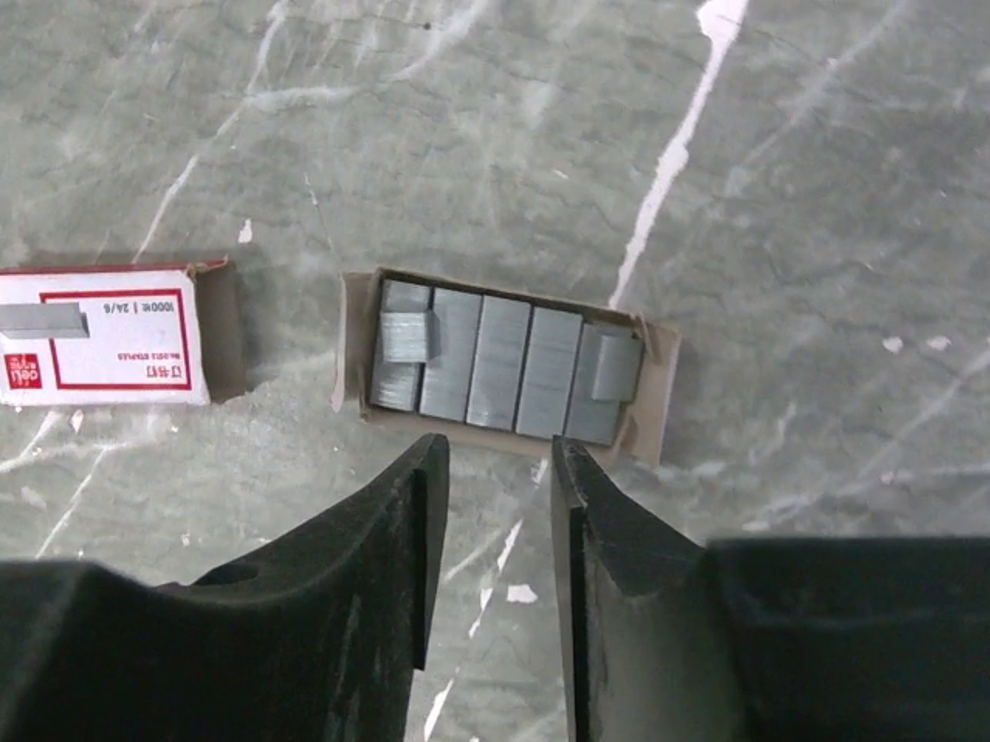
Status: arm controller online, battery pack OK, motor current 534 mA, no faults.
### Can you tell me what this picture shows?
A black two-fingered gripper is over a grey-green marbled surface with an open box of staples in the middle and a red-and-white staple box at the left edge.

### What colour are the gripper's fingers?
The gripper's fingers are black.

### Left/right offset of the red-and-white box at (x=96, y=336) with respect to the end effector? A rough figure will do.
0.11 metres to the left

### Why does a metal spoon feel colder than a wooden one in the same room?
Metal conducts heat away from your hand faster than wood does.

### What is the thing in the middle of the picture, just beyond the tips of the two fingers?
It is an open cardboard box filled with strips of metal staples.

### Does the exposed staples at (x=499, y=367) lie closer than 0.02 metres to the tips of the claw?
No

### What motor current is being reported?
534 mA.

